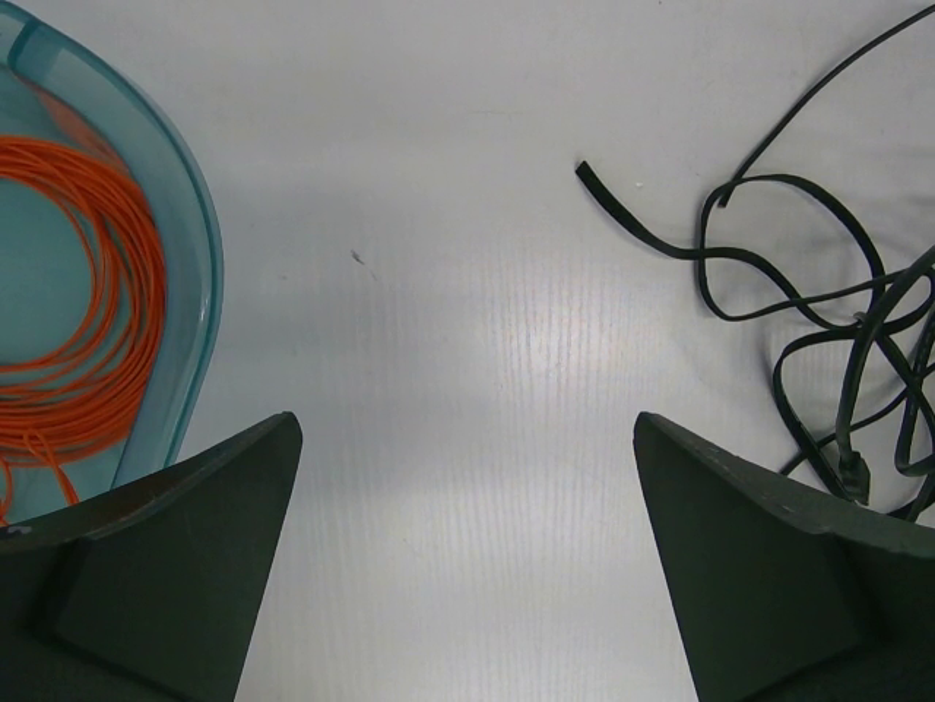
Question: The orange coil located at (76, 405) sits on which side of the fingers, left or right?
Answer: left

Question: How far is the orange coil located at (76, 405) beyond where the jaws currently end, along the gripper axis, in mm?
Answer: 56

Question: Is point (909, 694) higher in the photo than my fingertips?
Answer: no

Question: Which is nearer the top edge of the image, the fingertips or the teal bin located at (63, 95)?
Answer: the teal bin located at (63, 95)

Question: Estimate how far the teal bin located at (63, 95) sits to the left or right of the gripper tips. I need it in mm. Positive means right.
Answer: -117

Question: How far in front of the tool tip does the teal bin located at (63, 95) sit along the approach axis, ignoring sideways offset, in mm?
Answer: 82

